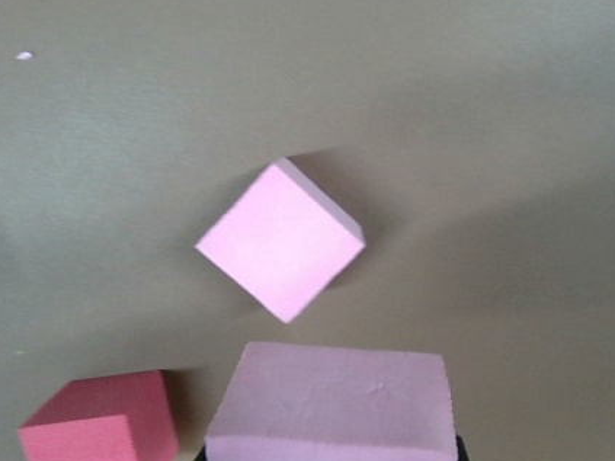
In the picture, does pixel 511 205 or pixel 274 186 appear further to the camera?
pixel 511 205

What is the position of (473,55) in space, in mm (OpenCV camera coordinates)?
(97, -102, 326)

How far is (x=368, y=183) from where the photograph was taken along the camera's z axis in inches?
13.51

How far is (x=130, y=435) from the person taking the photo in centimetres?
31.9

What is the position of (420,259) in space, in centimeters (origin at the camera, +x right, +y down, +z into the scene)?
(7.2, 1.8, 35.0)

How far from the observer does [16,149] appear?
351 mm

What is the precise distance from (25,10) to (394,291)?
0.26m

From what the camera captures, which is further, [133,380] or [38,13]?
[133,380]

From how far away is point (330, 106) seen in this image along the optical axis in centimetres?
33.6

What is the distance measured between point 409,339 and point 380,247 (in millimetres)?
65

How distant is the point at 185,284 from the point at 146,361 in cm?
5.9

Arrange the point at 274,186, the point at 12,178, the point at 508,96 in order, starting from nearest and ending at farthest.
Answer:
the point at 274,186 < the point at 508,96 < the point at 12,178

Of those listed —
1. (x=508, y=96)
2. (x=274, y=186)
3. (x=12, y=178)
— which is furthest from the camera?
(x=12, y=178)

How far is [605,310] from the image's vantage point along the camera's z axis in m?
0.35

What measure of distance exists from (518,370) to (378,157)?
0.556 ft

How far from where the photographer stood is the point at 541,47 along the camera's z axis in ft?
1.06

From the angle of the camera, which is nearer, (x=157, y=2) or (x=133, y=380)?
(x=157, y=2)

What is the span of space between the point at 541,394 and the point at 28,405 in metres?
0.34

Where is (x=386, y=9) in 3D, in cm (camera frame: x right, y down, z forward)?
(4.5, -12.5, 32.4)

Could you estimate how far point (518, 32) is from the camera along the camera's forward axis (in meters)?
0.32

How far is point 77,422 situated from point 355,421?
240 millimetres

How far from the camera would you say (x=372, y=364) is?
6.01 inches

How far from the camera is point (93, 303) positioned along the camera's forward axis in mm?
367
